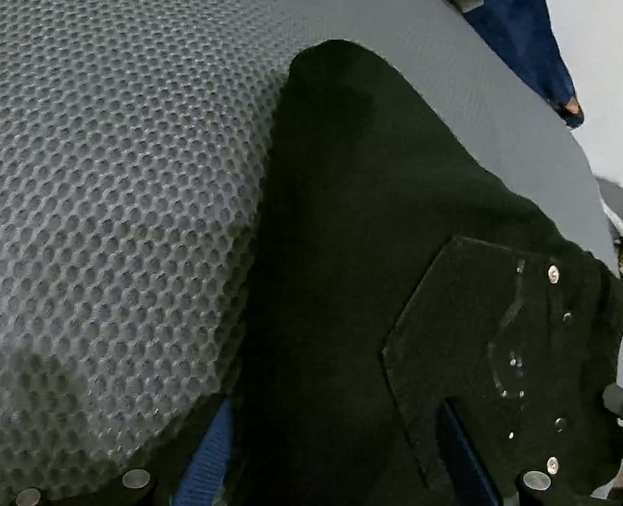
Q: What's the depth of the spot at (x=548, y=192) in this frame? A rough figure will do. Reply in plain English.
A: The camera is separated from the spot at (x=548, y=192) by 380 millimetres.
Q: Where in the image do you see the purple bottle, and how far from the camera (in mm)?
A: This photo doesn't show any purple bottle.
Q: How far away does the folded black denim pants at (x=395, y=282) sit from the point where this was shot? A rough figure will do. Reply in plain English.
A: The distance from the camera to the folded black denim pants at (x=395, y=282) is 136 millimetres.
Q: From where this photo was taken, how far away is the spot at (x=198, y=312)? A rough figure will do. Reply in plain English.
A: From the lens, the spot at (x=198, y=312) is about 121 millimetres away.
